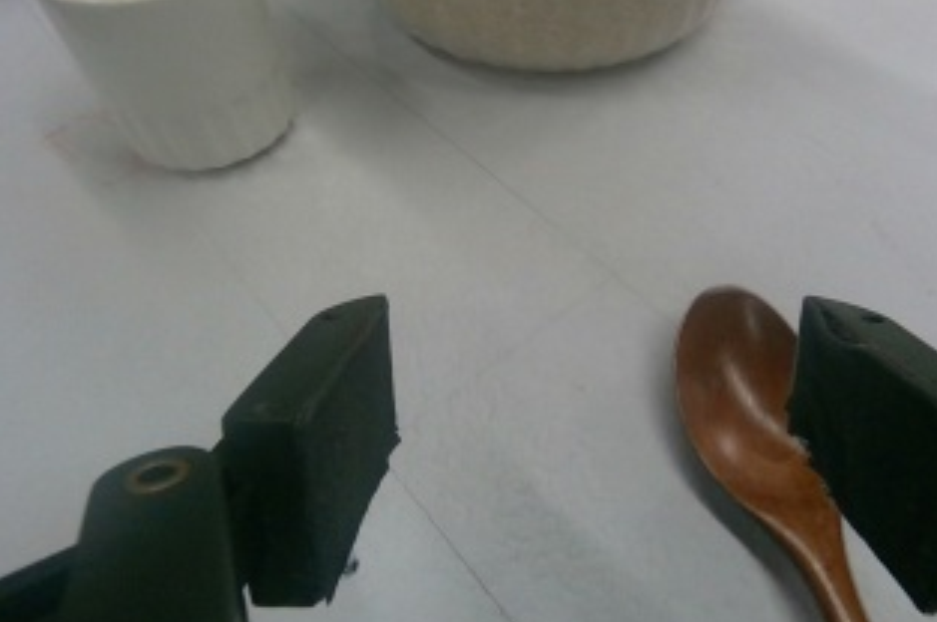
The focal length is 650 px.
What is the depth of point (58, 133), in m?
0.250
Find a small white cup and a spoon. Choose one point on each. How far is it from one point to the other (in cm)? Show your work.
Small white cup: pixel (154, 10), depth: about 18.4 cm
Spoon: pixel (734, 342), depth: about 17.8 cm
Gap in the image plane: about 18.8 cm
Depth gap = 18.4 - 17.8 = 0.6 cm
Distance = sqrt(gap in the image plane^2 + depth gap^2) = sqrt(18.8^2 + 0.6^2) = 18.8 cm
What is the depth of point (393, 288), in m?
0.208
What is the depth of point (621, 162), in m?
0.244
